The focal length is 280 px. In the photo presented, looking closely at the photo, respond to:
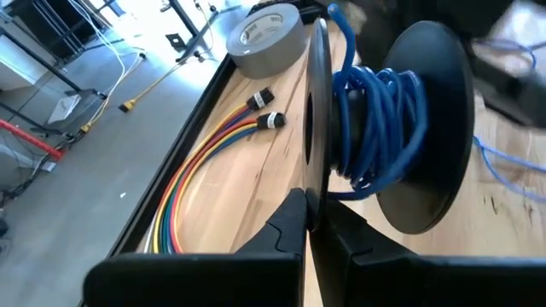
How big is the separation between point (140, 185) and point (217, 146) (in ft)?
5.198

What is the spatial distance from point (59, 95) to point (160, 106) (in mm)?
1714

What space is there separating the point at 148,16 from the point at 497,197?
437.3 cm

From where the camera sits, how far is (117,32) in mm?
3775

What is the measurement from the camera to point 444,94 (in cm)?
8.7

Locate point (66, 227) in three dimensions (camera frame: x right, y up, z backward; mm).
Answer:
(-1403, -476, -1830)

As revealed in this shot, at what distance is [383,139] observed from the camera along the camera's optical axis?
91 mm

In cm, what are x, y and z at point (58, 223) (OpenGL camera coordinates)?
(-150.6, -46.9, -189.4)

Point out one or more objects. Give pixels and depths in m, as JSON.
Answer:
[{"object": "black spool", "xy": [444, 128], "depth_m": 0.086}]

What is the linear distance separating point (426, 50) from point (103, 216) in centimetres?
204.1

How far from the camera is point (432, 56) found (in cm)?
9.3

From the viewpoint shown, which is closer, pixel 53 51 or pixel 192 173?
pixel 192 173

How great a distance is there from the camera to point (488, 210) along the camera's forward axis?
0.227 metres

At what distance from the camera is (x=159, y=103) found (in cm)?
231.7

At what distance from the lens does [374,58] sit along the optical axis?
176 mm

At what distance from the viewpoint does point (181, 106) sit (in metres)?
2.143

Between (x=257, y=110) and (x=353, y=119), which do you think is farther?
(x=257, y=110)

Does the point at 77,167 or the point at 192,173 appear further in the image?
the point at 77,167
